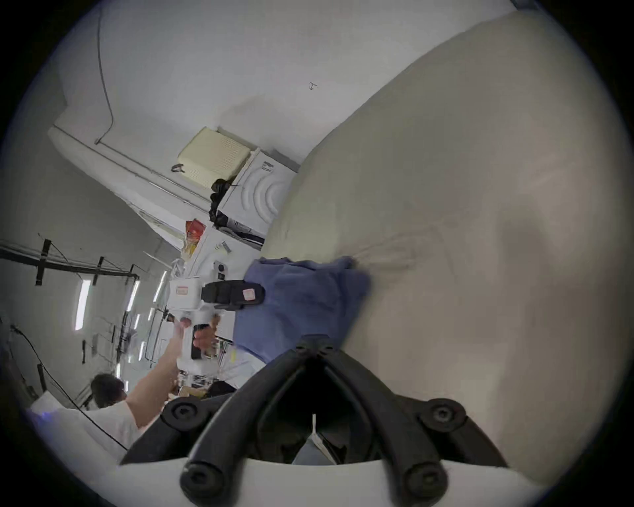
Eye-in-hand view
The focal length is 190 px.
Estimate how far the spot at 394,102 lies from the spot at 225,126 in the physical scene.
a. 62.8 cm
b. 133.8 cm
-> b
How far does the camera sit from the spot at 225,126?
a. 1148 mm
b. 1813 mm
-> a
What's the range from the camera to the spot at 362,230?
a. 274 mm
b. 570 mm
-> a
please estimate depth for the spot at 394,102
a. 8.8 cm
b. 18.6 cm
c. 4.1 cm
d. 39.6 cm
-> d
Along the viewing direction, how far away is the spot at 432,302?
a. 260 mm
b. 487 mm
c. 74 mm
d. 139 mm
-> d
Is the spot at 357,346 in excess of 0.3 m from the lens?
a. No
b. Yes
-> a
